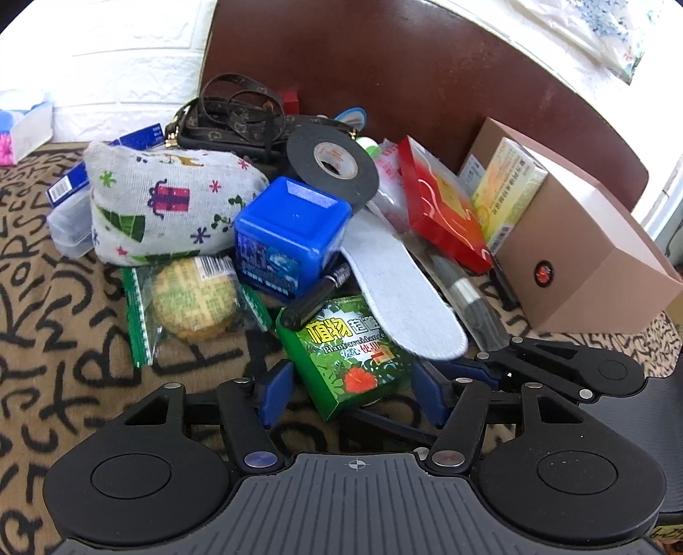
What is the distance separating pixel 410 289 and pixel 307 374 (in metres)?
0.09

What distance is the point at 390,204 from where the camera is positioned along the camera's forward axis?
0.27 m

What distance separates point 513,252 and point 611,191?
1.384 ft

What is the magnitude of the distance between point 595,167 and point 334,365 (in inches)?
23.51

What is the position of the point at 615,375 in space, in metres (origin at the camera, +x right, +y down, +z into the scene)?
(0.136, 0.044, 0.120)

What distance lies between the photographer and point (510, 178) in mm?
285

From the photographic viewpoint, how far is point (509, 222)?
0.30m

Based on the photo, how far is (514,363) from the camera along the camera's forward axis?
0.15 meters

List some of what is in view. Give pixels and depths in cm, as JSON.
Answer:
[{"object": "black marker", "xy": [316, 297], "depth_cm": 15.9}, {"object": "red box", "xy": [440, 209], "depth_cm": 26.7}, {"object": "brown cardboard box", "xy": [589, 265], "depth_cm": 21.4}, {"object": "printed sock", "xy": [167, 201], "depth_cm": 13.8}, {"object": "green plant-print box", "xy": [348, 357], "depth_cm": 14.8}, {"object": "white insole", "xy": [397, 290], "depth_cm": 19.4}]

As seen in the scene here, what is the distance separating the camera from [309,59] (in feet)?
0.96

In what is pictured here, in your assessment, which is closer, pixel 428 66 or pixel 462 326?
pixel 462 326

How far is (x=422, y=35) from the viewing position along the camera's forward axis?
0.28 metres

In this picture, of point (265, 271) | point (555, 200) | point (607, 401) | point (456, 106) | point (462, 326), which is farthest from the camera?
point (456, 106)

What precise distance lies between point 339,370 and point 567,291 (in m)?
0.22

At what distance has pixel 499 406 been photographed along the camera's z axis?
0.09 m

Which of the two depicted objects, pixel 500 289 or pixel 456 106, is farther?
pixel 456 106

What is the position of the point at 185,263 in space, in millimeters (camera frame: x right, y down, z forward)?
(-99, -16, 168)

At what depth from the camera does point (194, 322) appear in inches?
5.94
